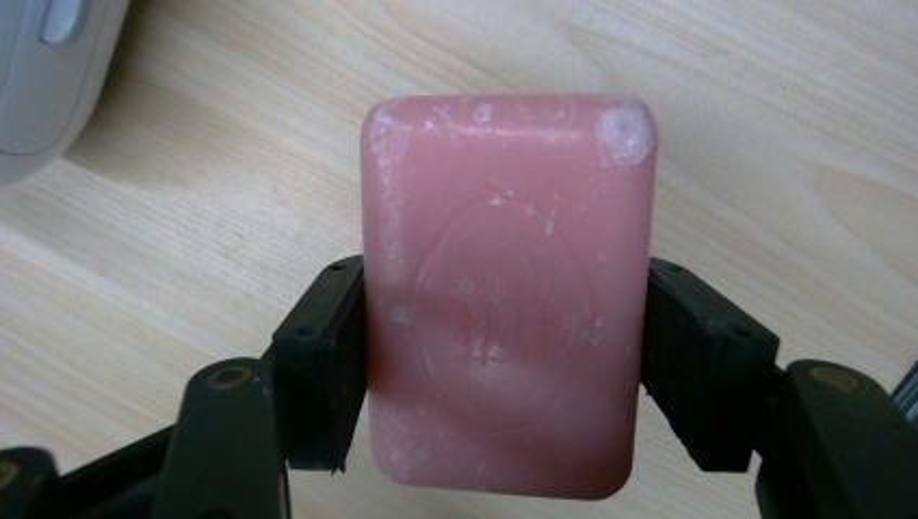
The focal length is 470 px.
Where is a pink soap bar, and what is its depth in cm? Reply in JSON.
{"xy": [507, 178], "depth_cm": 7.5}
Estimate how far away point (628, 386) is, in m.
0.080
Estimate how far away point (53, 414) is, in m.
0.184
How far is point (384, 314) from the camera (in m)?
0.082
